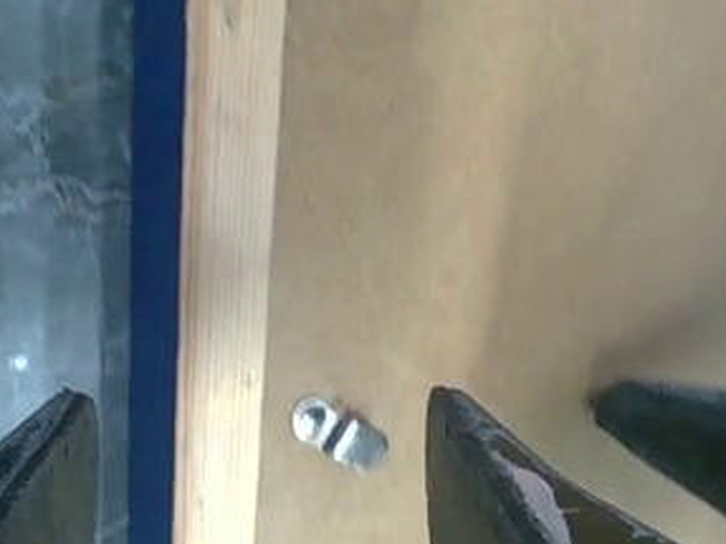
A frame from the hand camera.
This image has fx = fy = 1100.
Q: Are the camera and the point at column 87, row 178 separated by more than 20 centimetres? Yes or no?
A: No.
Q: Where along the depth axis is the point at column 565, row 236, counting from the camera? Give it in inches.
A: About 8.4 inches.
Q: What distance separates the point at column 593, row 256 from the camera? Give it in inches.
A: About 8.6 inches.
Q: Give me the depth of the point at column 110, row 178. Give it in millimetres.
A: About 162 millimetres.
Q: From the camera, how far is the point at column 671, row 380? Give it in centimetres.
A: About 24.3 centimetres.
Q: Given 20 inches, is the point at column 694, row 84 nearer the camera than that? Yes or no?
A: Yes.
